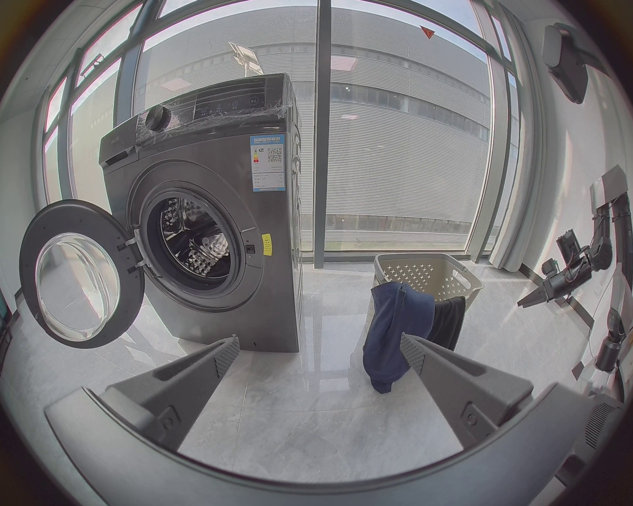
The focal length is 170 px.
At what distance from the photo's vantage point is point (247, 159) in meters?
0.30

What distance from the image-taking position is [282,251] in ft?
1.30

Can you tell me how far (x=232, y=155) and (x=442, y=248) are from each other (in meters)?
1.72

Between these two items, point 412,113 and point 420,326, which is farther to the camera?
point 412,113

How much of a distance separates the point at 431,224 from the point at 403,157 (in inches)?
23.97

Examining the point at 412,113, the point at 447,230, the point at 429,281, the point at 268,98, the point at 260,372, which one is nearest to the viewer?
the point at 268,98

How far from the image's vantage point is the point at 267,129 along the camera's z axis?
0.890 ft

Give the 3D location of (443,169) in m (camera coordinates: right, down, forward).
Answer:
(0.960, -0.631, 1.037)

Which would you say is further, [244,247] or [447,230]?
[447,230]

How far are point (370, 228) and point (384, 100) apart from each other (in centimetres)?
89.4

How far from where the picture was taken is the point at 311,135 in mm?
865

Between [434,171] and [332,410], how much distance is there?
1519 millimetres

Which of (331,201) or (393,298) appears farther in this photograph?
(331,201)

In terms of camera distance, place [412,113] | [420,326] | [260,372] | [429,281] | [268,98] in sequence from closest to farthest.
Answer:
[268,98] < [420,326] < [260,372] < [429,281] < [412,113]

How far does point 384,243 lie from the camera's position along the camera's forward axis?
131.6 centimetres

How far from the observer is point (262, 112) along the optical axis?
0.809 ft

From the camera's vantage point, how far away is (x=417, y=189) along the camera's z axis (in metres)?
1.11

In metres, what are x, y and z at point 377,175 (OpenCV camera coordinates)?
(0.413, -0.519, 1.061)

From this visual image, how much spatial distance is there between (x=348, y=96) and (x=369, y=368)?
1.36 meters

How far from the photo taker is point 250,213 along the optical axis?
34.9cm

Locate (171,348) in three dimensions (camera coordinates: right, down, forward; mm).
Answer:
(-645, 425, 558)

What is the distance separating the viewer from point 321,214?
3.313ft

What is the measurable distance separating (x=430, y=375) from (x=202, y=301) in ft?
1.98
